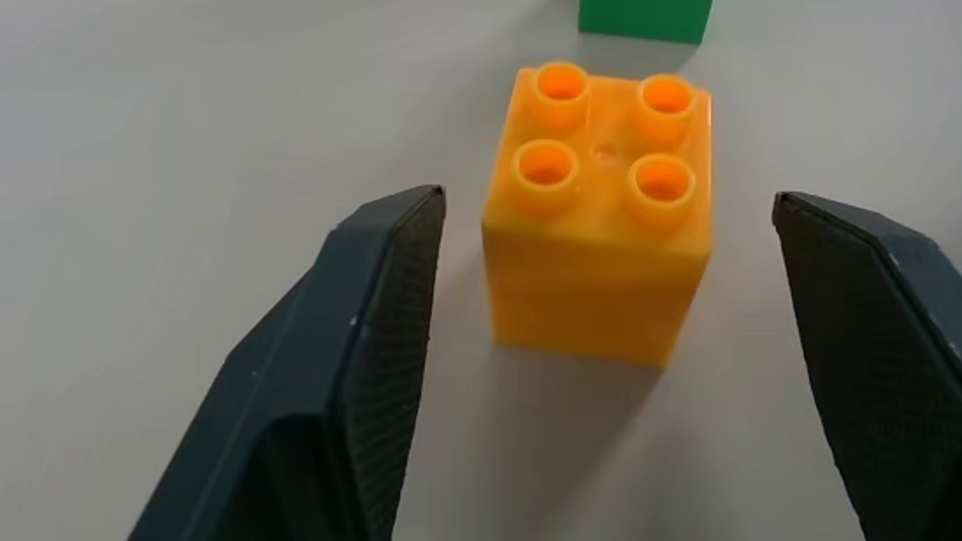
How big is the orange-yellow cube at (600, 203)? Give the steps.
Real size ~ 4.5 cm
Opposite edges: (578, 352), (619, 79)
Apparent size = sqrt((619 - 578)**2 + (352 - 79)**2) = 276 px
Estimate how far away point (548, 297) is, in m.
0.105
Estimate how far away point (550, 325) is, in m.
0.111
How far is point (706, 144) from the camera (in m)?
0.103
